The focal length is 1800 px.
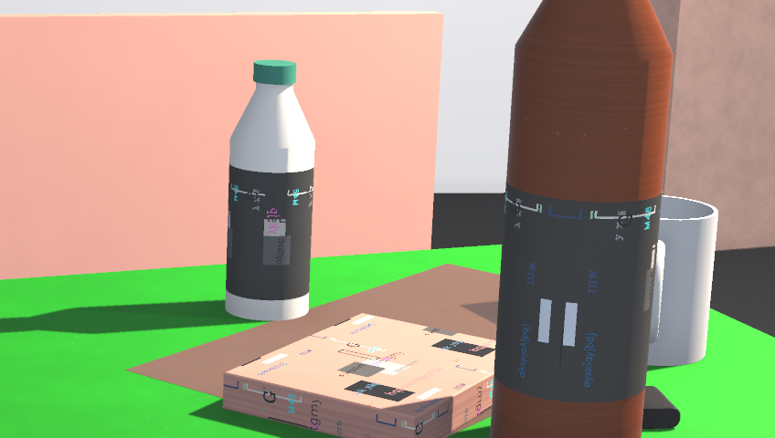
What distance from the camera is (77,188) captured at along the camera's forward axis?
1.629 metres

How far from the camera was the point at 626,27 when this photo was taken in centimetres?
96.6

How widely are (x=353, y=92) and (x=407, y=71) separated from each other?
60mm

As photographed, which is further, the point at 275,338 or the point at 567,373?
the point at 275,338

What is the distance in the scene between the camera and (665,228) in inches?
46.75

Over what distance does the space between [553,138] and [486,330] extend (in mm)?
321

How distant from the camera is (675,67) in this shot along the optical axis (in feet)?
14.066

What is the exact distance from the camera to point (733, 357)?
48.72 inches

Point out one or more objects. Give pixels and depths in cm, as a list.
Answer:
- box (369, 380): 107.4 cm

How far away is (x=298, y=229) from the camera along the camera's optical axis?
4.142ft

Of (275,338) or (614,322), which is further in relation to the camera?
(275,338)

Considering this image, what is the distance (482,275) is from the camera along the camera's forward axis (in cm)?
142.0

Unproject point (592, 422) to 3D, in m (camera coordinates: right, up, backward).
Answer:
(0.115, -0.114, -1.006)

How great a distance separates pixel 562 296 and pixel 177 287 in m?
0.434

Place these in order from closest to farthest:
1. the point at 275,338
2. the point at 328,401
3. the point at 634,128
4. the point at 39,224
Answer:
the point at 634,128, the point at 328,401, the point at 275,338, the point at 39,224

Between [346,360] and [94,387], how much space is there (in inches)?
6.17

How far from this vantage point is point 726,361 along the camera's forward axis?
1226 mm

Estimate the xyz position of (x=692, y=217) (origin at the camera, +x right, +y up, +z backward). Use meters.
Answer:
(0.212, 0.001, -1.250)
